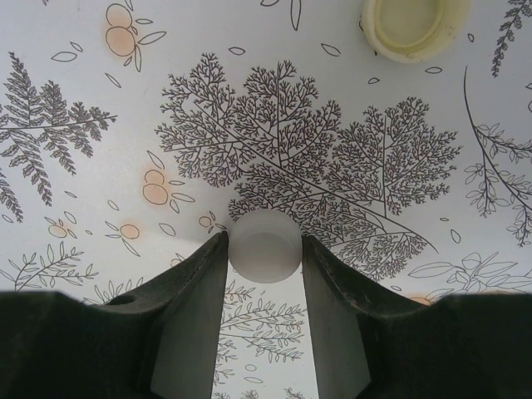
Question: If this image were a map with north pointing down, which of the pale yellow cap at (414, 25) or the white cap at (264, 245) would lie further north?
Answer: The white cap

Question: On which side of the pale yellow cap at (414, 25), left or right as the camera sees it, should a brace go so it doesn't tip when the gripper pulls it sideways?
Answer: Left

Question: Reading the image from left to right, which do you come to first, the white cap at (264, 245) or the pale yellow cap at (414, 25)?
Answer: The white cap

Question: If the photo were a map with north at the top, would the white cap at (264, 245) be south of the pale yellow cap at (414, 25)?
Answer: Yes

